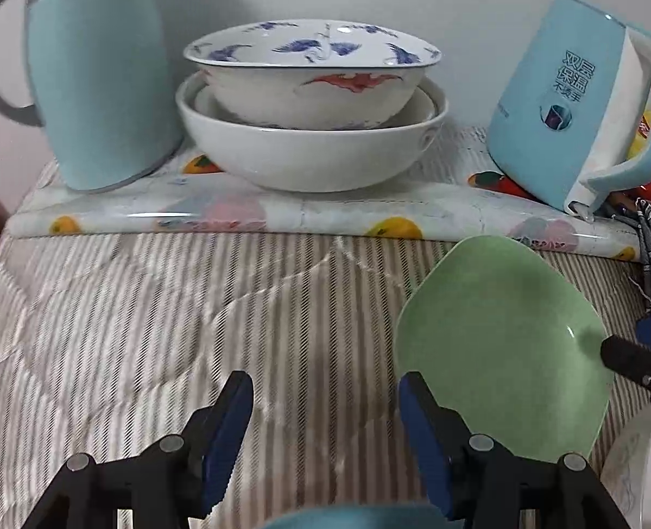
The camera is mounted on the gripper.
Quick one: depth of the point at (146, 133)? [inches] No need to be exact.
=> 9 in
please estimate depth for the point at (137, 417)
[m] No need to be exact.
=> 0.15 m
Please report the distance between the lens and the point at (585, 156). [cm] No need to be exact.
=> 20 cm
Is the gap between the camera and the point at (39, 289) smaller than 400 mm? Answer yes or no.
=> yes
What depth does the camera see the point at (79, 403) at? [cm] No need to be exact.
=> 15 cm
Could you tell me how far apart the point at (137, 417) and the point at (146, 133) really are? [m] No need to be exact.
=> 0.21 m
